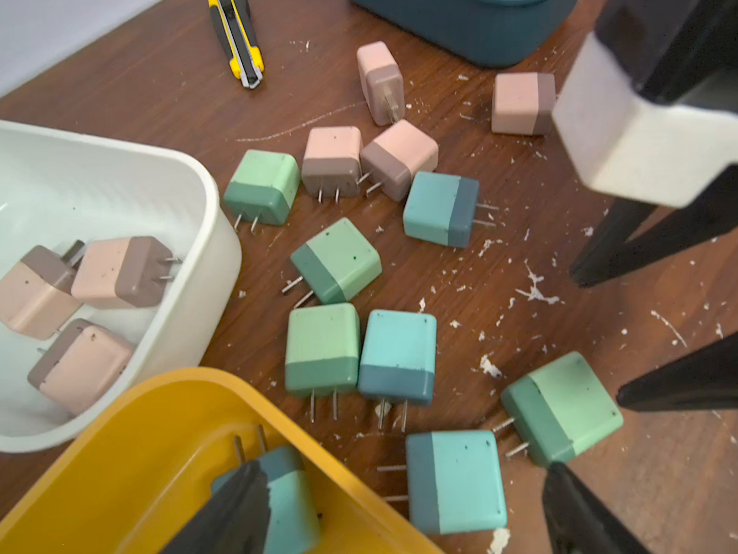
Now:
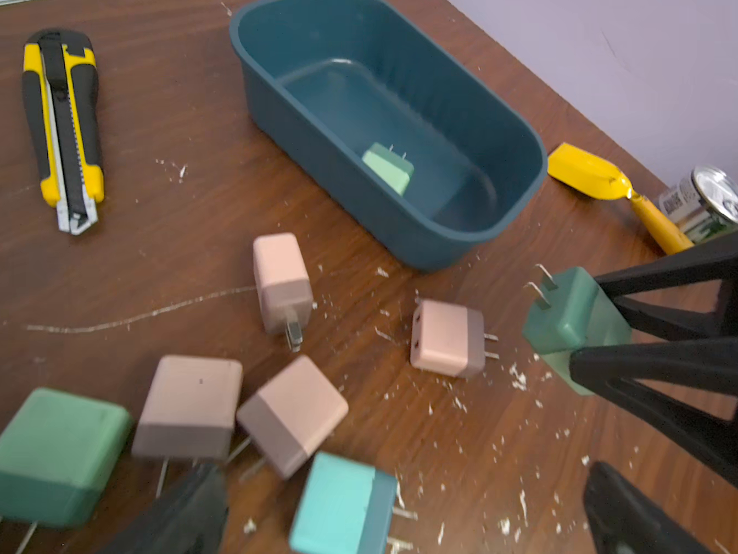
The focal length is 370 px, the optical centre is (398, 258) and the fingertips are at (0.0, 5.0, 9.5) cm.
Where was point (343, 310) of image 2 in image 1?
[432, 106]
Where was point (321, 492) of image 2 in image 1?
[421, 188]
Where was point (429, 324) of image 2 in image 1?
[502, 88]
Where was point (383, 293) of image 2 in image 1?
[465, 91]
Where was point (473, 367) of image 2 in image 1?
[545, 114]
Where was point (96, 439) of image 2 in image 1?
[281, 168]
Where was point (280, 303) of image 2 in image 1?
[378, 81]
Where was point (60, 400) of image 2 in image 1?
[260, 153]
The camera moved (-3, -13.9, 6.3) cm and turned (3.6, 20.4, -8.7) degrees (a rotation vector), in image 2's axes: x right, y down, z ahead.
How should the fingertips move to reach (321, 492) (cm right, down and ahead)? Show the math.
Same point in image 1: (421, 188)
Lens distortion: small, but non-square pixels can throw off triangulation
Depth by eye ≈ 18.1 cm
Right of the camera ≈ -3.8 cm
Down from the camera ≈ 10.6 cm
From the fingertips = (right, down, depth) − fingertips = (-3.8, 10.6, 18.1) − (0.0, 5.0, 9.5) = (-3.8, 5.6, 8.6) cm
Is that point where the fingertips would close? no
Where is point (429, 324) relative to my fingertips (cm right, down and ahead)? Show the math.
Same point in image 1: (502, 88)
Lens distortion: small, but non-square pixels can throw off triangulation
Depth by eye ≈ 24.4 cm
Right of the camera ≈ 2.1 cm
Down from the camera ≈ 4.1 cm
From the fingertips = (right, down, depth) − fingertips = (2.1, 4.1, 24.4) − (0.0, 5.0, 9.5) = (2.1, -0.9, 14.9) cm
Is that point where the fingertips would close? no
